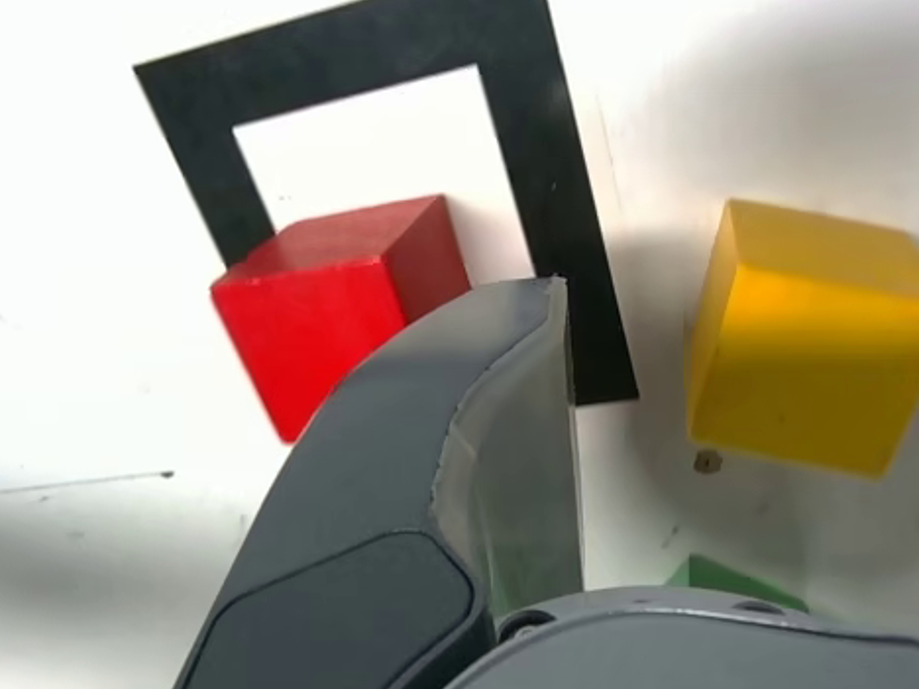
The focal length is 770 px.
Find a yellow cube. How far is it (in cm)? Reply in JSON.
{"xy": [815, 336], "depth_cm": 14.0}
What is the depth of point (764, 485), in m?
0.208
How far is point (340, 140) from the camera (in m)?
0.177
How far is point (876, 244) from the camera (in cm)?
15.7
